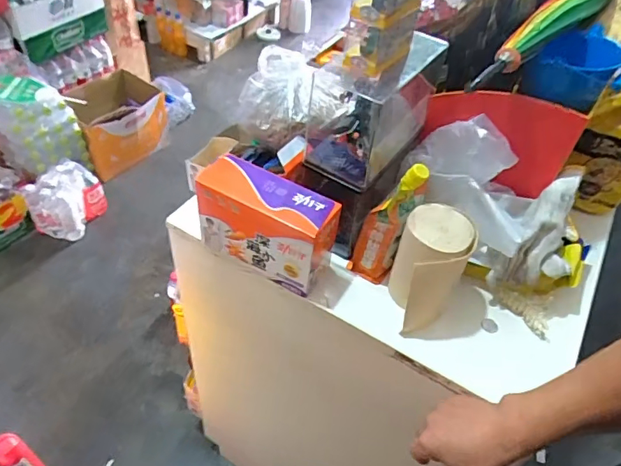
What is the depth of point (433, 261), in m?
0.611
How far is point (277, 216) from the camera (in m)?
0.644
